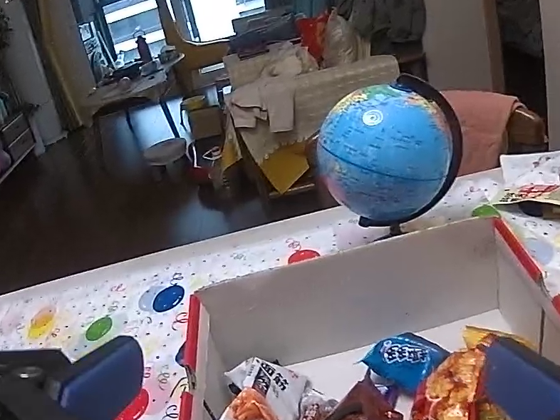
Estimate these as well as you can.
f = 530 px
Input: If a banner gradually covered the image from the top down, which of the globe or the blue packet @ (405, 361) would be hidden first?
Output: the globe
Input: Turning the camera which way, left or right, would succeed in moving the blue packet @ (405, 361) toward the centre of the frame?
Output: right
Input: Would the NumPy slice img[:, :img.shape[1] // 2] include the globe?
Output: no
Input: Suppose the image is cut down the middle and the two halves trade places. Would the blue packet @ (405, 361) then sit in the left-hand half?
Output: yes
